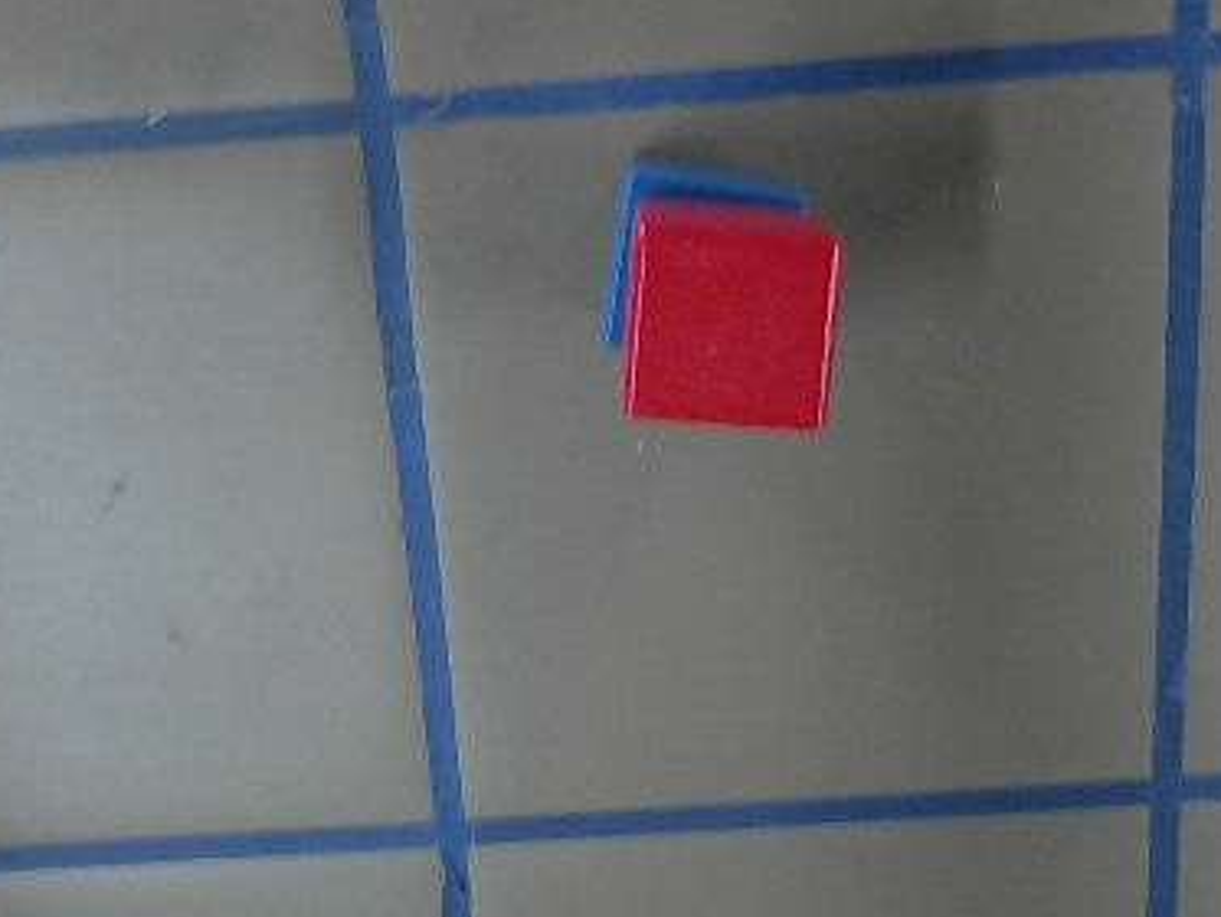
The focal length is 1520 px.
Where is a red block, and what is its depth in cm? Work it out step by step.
Location: (734, 283)
Edge pixels: (724, 424), (740, 209)
Apparent span = √((740 − 724)² + (424 − 209)²) = 216 px
Physical span ≈ 5.3 cm
Distance from the camera = focal length × physical span ÷ apparent span = 1520 × 5.3 ÷ 216 = 37.3 cm
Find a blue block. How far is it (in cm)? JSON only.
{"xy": [656, 181], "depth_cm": 40.5}
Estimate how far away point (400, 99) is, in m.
0.447
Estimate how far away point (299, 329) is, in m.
0.466
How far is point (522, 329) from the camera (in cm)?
46.5
